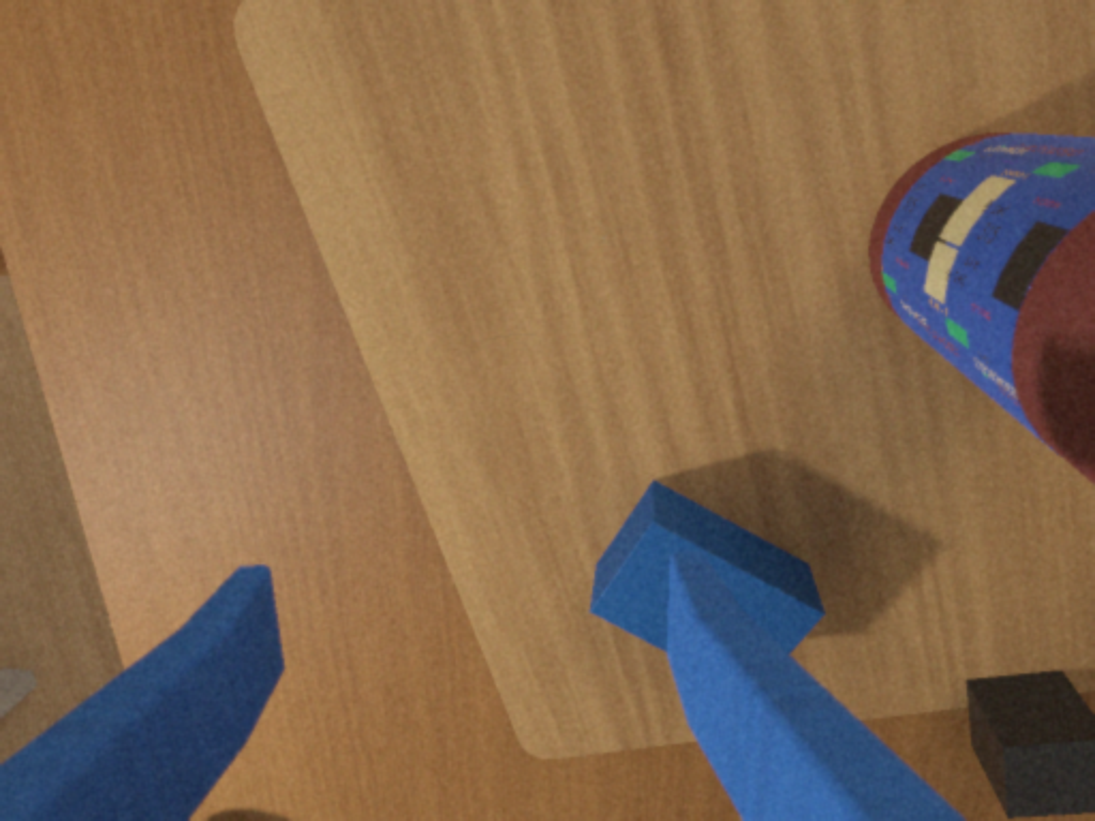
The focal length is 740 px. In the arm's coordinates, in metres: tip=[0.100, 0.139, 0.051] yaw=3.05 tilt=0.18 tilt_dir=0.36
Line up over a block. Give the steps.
Block: at (732, 552)
Where the gripper would land: (571, 349)
Offset right in the picture ≈ 0.054 m
Offset up in the picture ≈ -0.060 m
Picture right, in the arm's axes = (cos(yaw), sin(yaw)) = (cos(3.05), sin(3.05)) = (-0.996, 0.091)
Picture up, in the arm's axes = (-sin(yaw), cos(yaw)) = (-0.091, -0.996)
Move = offset right × picture right + offset up × picture up = 0.054 × (-0.996, 0.091) + (-0.060) × (-0.091, -0.996) = (-0.048, 0.065) m
New position = tip + move = (0.100, 0.139) + (-0.048, 0.065) = (0.052, 0.204) m
Distance to move = √((-0.048)² + 0.065²) = 0.081 m
Lined up to begin with (within 0.02 m)? 0.081 ≥ 0.02, so no
